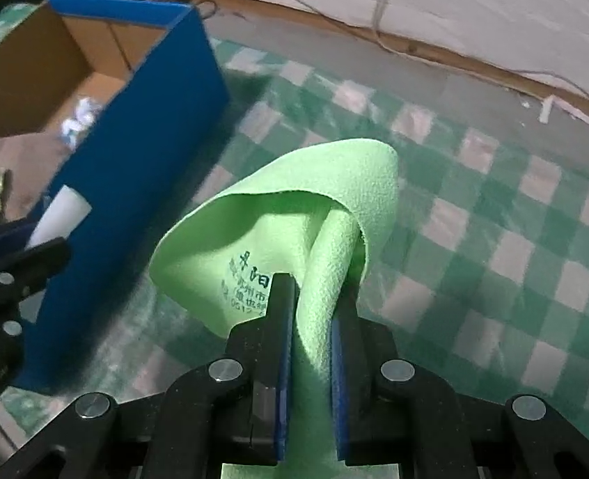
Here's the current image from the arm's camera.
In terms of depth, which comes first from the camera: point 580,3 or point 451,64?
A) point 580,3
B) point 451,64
A
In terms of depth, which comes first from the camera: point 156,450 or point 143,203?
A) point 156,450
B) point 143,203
A
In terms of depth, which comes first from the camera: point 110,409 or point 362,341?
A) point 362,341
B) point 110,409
B
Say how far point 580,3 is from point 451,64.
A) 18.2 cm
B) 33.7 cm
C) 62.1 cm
B
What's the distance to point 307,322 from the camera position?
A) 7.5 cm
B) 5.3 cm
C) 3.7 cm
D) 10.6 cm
D
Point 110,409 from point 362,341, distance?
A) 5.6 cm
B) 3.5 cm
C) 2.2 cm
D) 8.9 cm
A
